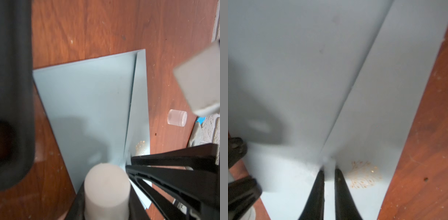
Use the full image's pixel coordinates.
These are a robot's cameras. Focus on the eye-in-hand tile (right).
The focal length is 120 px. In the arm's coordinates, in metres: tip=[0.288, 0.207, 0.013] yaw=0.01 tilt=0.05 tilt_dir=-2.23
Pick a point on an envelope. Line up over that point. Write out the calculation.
Envelope: at (293, 57)
Where the gripper would land: (327, 176)
Error right in the image ~ -0.015 m
Error up in the image ~ 0.081 m
Image right, in the arm's axes = (cos(yaw), sin(yaw)) = (cos(0.01), sin(0.01)) = (1.000, 0.010)
Image up, in the arm's axes = (-sin(yaw), cos(yaw)) = (-0.010, 1.000)
Move = error right * image right + error up * image up = -0.015 * (1.000, 0.010) + 0.081 * (-0.010, 1.000) = (-0.016, 0.081) m
Goal = tip + move = (0.288, 0.207) + (-0.016, 0.081) = (0.272, 0.288) m
Distance to move = sqrt((-0.016)**2 + 0.081**2) = 0.083 m
Lined up already (within 0.02 m)? 0.083 >= 0.02, so no
